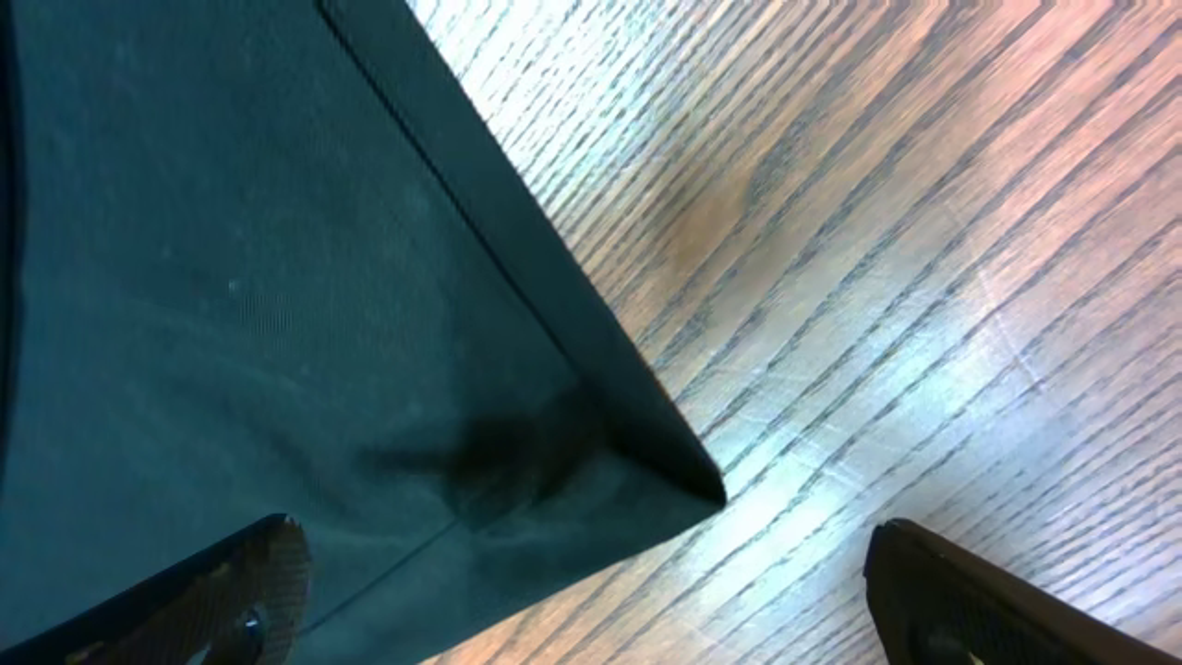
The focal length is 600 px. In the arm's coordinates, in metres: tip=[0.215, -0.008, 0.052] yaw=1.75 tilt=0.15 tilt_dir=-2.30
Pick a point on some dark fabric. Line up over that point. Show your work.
Dark fabric: pixel (325, 350)
Where the gripper would land: (609, 390)
Error right in the image ≈ -0.076 m
Error up in the image ≈ 0.008 m
Image right, in the arm's axes = (cos(yaw), sin(yaw)) = (cos(1.75), sin(1.75)) = (-0.178, 0.984)
Image up, in the arm's axes = (-sin(yaw), cos(yaw)) = (-0.984, -0.178)
Move = error right × image right + error up × image up = -0.076 × (-0.178, 0.984) + 0.008 × (-0.984, -0.178) = (0.006, -0.076) m
Goal = tip + move = (0.215, -0.008) + (0.006, -0.076) = (0.221, -0.084) m
Distance to move = √(0.006² + (-0.076)²) = 0.076 m
Lined up before moving (within 0.02 m)? 0.076 ≥ 0.02, so no
